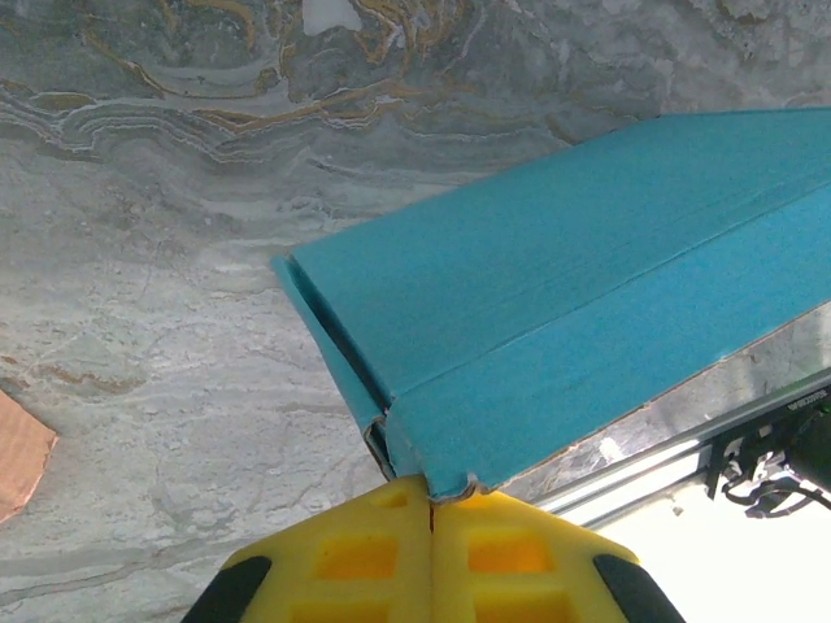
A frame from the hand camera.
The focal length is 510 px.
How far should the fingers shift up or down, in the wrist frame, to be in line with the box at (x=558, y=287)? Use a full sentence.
Measured in the wrist cam image, the box at (x=558, y=287)'s vertical distance from the end effector's aim line is 2.5 cm up.
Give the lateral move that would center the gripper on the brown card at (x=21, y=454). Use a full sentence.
The sideways correction needed to align the end effector with the brown card at (x=21, y=454) is 14.1 cm to the left.
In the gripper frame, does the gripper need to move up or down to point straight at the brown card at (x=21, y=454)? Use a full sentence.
For pointing at the brown card at (x=21, y=454), the required vertical shift in gripper coordinates is down.
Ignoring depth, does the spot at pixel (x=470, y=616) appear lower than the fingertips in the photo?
Yes.
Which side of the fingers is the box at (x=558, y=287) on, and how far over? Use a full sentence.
The side offset from the fingertips to the box at (x=558, y=287) works out to 3.0 cm to the right.
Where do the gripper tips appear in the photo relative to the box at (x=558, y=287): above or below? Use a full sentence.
The gripper tips appear below the box at (x=558, y=287) in the photo.
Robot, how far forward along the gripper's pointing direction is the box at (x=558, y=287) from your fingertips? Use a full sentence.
For the fingertips to be even with the box at (x=558, y=287), the arm must advance 4.2 cm.
